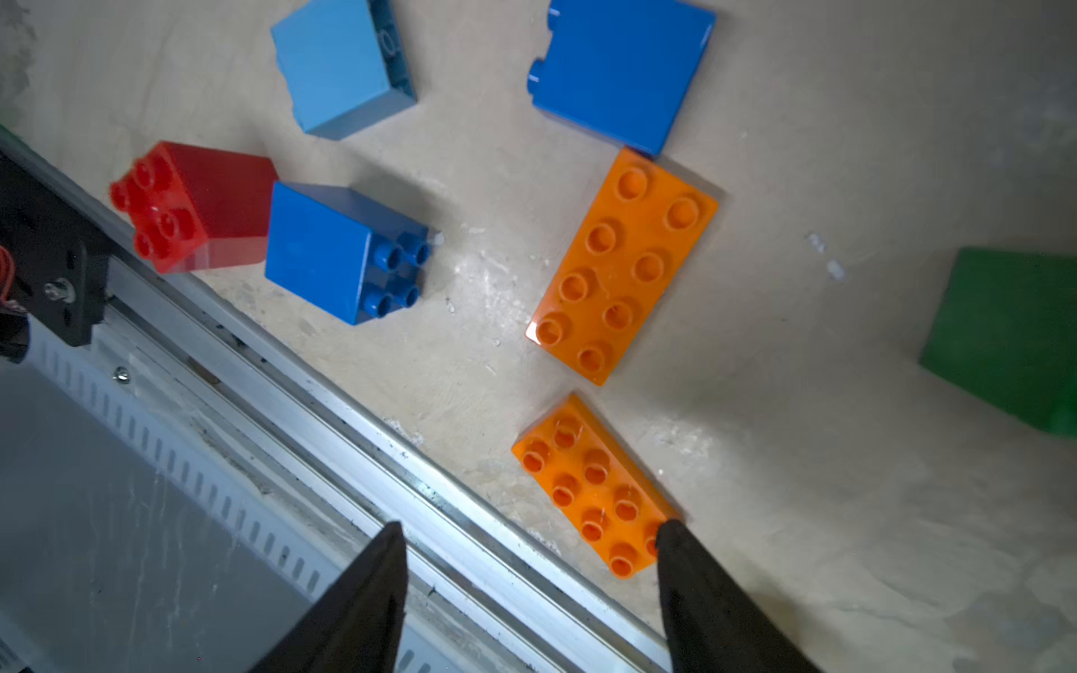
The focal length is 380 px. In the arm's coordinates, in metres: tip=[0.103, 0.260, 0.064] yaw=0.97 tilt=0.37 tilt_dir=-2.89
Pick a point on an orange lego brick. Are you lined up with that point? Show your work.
Orange lego brick: pixel (570, 452)
Spot straight below the gripper: (569, 454)
Gap right in the picture: about 0.001 m
Gap up in the picture: about 0.001 m
Picture right, in the arm's axes = (cos(yaw), sin(yaw)) = (cos(0.97), sin(0.97)) = (0.565, 0.825)
Picture up, in the arm's axes = (-sin(yaw), cos(yaw)) = (-0.825, 0.565)
Move = gap right * picture right + gap up * picture up = 0.001 * (0.565, 0.825) + 0.001 * (-0.825, 0.565) = (0.000, 0.001) m
New position = tip + move = (0.103, 0.260) + (0.000, 0.001) = (0.103, 0.261) m
Length of the move = sqrt(0.000^2 + 0.001^2) = 0.001 m
Lined up (within 0.02 m)? 0.001 < 0.02, so yes
